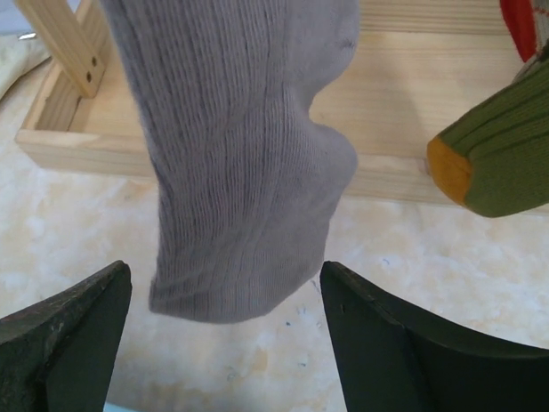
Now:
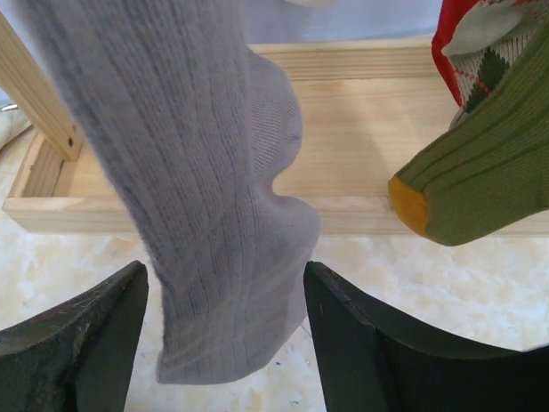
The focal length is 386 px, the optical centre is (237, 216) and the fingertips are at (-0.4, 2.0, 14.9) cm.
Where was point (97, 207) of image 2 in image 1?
[113, 146]
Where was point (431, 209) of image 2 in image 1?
[475, 175]
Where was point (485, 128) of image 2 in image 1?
out of view
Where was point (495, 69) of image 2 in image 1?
out of view
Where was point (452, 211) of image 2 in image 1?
[500, 178]
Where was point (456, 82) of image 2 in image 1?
[532, 25]
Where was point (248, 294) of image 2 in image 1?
[263, 228]
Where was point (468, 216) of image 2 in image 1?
[519, 184]
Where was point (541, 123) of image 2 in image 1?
out of view
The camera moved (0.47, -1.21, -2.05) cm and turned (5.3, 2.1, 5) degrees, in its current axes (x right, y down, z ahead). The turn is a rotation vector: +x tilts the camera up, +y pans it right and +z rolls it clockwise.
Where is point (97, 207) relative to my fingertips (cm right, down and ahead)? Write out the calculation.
Match in image 1: (113, 146)
Lens distortion: small
Corrected for the turn = (113, 146) rotated by (-5.3, -2.1, -5) degrees = (95, 193)
Disparity in y = 193 - 207 = -14 px
Pixels from centre = 193 - 216 = -23 px
Depth = (focal length * move down - pixels from centre * move ahead) / disparity = (386 * (-1.21) - (-23) * (-2.05)) / (-14) = (-467.06 - 47.15) / (-14) = -514.21 / (-14) = 36.7 cm
Right of the camera = (x - centre x) * depth / focal length = (97 - 237) * 36.7 / 386 = -13.3 cm
Down from the camera = (y - centre y) * depth / focal length = (207 - 216) * 36.7 / 386 = -0.9 cm
From the fingertips = (right, down, depth) - fingertips = (-13.3, -0.9, 36.7) - (-0.4, 2.0, 14.9) = (-12.9, -2.9, 21.8) cm
Is that point where the fingertips would close? no
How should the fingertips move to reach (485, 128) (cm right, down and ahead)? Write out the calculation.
Match in image 1: out of view, so can't triangulate
Depth by eye ~ 22.0 cm
Right of the camera ~ 14.3 cm
Down from the camera ~ -5.1 cm
From the fingertips = (right, down, depth) - fingertips = (14.3, -5.1, 22.0) - (-0.4, 2.0, 14.9) = (14.7, -7.1, 7.1) cm
Is that point where the fingertips would close? no
